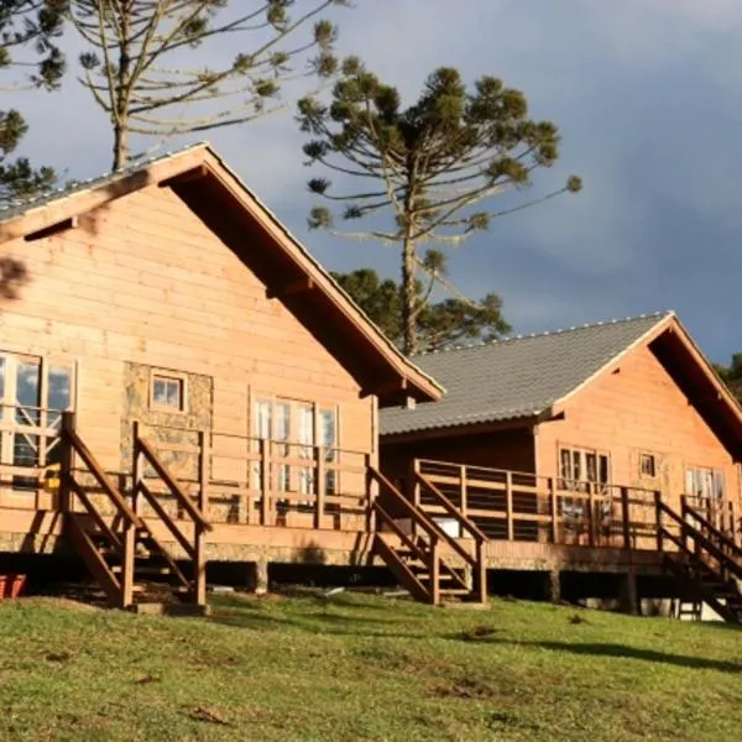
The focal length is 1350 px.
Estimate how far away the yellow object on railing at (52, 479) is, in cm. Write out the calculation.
Edge pixels: (53, 463), (50, 491)
True span ≈ 38.2 cm
Apparent span = √((53 - 50)² + (491 - 463)²) = 28 px
Distance = focal length · true span / apparent span = 1350 · 38.2 / 28 = 1841.8 cm
